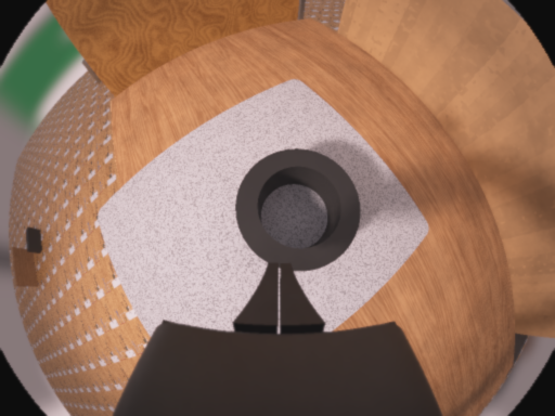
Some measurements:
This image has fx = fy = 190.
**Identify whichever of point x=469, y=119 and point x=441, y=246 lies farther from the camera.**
point x=469, y=119

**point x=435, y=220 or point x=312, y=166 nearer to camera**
point x=312, y=166

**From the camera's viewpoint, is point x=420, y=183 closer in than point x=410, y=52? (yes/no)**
yes

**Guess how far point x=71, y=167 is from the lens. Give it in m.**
1.178

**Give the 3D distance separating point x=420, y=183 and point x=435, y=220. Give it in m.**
0.060

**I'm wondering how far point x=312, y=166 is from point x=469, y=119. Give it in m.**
0.485

